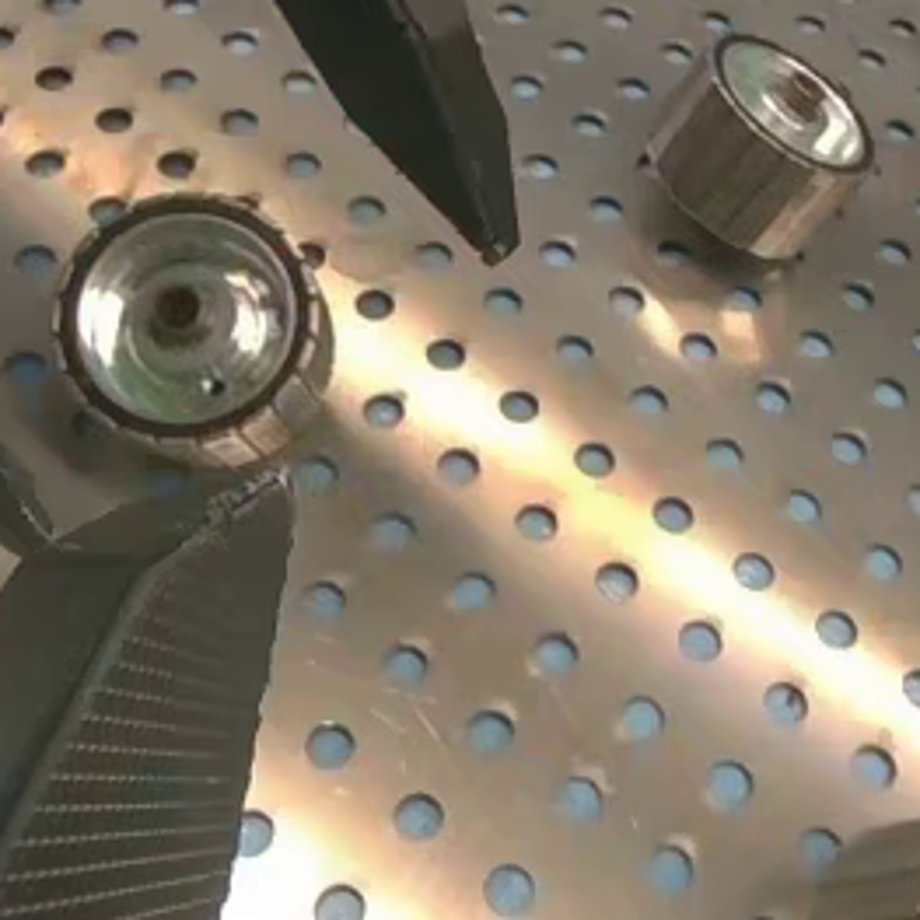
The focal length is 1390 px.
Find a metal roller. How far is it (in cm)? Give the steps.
Pixel: (757, 148)
Edges: (680, 88), (837, 206)
Span in pixels = sqrt((837 - 680)^2 + (206 - 88)^2) = 196 px
Actual span: about 3.7 cm
Depth = focal length * actual span / span in pixels = 1390 * 3.7 / 196 = 26.2 cm
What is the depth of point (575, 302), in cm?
26.2
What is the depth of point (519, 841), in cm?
19.9
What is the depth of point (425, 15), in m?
0.176
